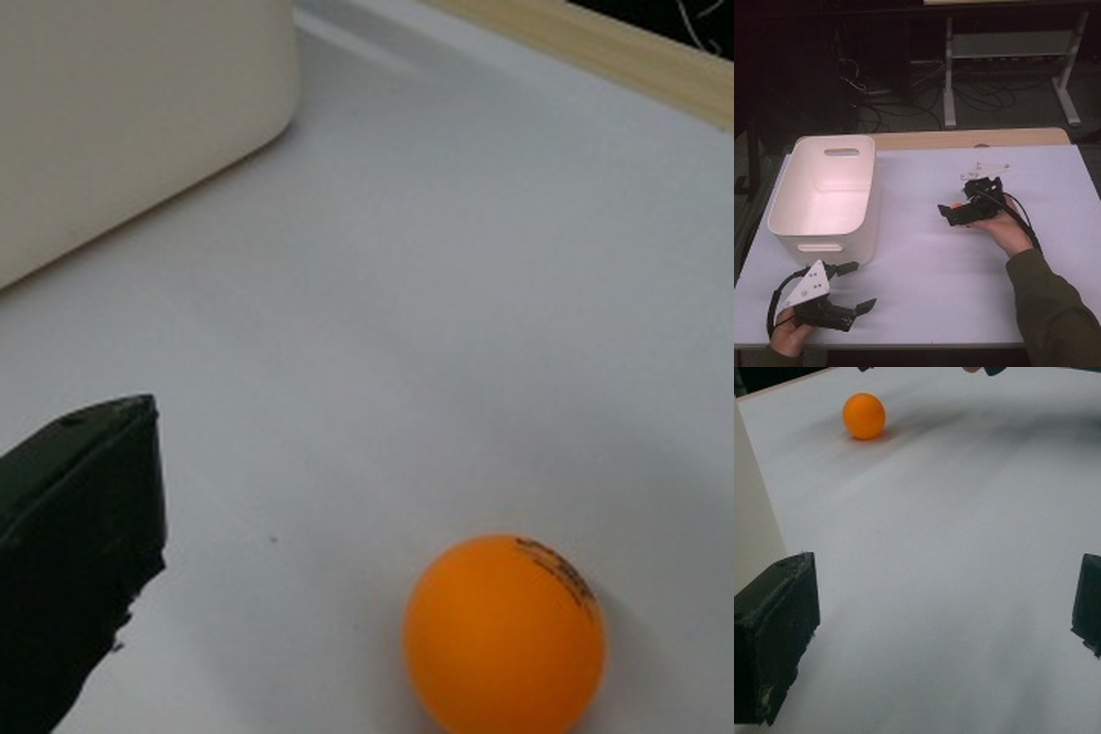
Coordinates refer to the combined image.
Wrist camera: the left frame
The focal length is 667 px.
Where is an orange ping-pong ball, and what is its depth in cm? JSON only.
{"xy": [506, 634], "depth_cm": 12.0}
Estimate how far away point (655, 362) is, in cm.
20.0
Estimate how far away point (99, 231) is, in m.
0.23
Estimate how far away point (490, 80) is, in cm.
30.0
